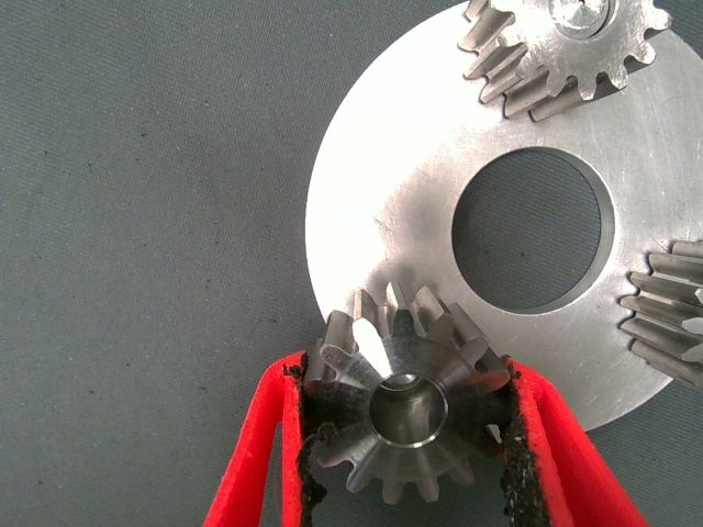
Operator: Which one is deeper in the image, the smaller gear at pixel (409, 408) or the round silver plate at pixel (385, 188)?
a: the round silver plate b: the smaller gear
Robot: a
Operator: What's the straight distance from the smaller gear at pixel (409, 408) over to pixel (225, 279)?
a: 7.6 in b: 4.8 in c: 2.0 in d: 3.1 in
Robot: d
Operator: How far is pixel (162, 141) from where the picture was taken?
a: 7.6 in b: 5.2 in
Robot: b
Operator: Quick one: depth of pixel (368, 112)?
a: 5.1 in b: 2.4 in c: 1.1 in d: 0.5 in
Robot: a
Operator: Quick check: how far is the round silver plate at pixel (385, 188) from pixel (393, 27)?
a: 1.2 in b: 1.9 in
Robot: b
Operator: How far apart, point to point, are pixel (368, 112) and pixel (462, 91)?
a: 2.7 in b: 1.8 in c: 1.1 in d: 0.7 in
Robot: c
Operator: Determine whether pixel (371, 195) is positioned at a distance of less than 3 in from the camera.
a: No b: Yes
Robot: a
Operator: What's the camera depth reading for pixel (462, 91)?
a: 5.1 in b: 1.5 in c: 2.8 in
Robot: a
